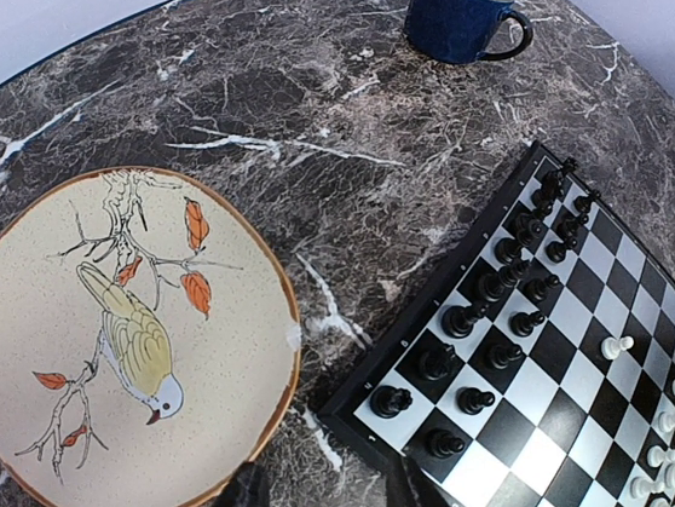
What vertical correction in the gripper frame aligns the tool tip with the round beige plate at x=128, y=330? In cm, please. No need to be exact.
Down: 4 cm
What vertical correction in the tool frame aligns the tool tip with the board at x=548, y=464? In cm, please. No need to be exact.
Down: 11 cm
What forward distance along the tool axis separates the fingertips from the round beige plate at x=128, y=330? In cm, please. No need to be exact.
11 cm
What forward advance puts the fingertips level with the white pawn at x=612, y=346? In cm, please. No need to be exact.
13 cm
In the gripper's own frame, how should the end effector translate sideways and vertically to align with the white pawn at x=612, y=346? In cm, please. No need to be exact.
Right: 20 cm, down: 6 cm
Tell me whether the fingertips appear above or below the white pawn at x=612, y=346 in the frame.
Below
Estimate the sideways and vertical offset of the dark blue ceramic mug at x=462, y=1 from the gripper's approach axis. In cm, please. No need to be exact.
Right: 11 cm, up: 16 cm
